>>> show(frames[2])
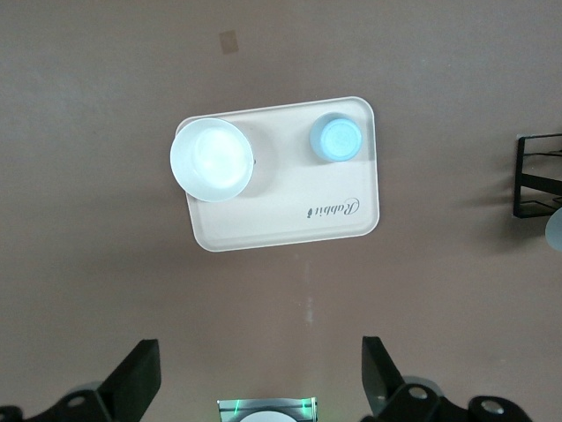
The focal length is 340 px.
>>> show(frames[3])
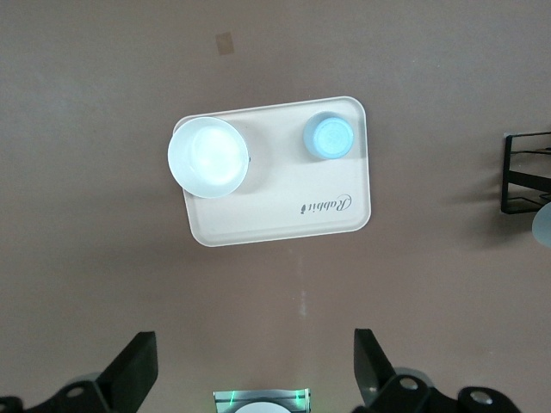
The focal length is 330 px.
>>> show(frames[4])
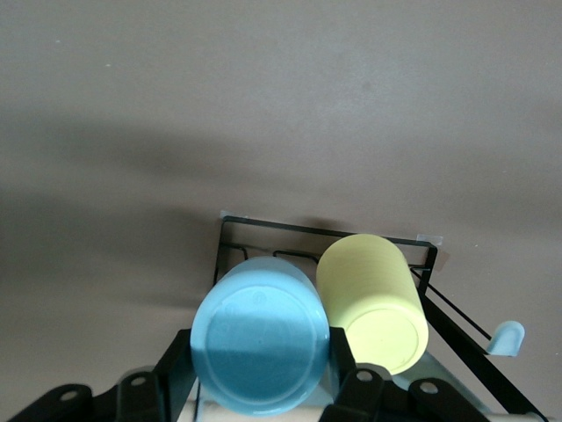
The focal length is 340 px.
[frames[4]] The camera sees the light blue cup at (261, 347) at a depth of 13.8 centimeters.
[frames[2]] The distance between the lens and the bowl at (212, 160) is 52.6 centimeters.
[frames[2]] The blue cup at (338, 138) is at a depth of 44.5 centimeters.
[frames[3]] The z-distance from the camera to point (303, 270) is 59.6 centimeters.
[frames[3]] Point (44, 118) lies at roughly 53.2 centimeters from the camera.
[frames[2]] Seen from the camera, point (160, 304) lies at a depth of 61.1 centimeters.
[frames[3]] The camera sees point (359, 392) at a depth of 66.2 centimeters.
